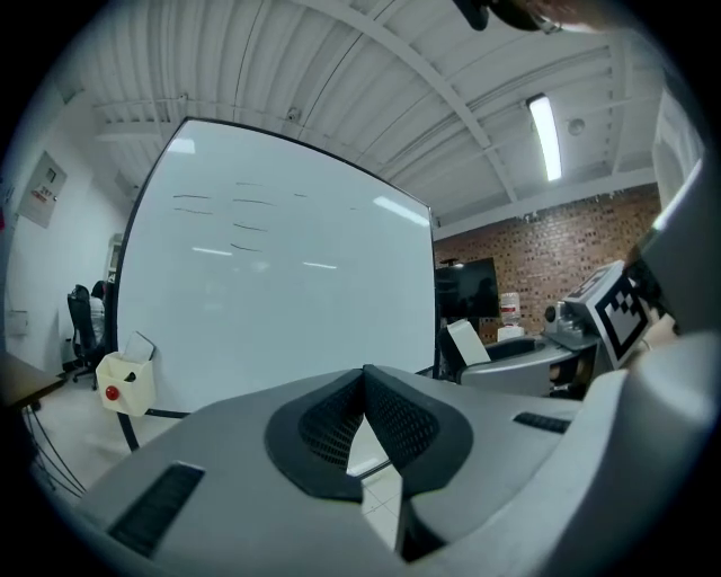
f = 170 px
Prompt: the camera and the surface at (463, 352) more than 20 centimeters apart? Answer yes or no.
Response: No

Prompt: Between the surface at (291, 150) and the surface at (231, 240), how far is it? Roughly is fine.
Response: 34 centimeters

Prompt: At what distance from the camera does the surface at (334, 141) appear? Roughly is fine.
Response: 134 centimeters

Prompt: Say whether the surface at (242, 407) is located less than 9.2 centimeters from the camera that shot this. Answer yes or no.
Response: Yes

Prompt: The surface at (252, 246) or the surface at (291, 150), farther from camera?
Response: The surface at (291, 150)

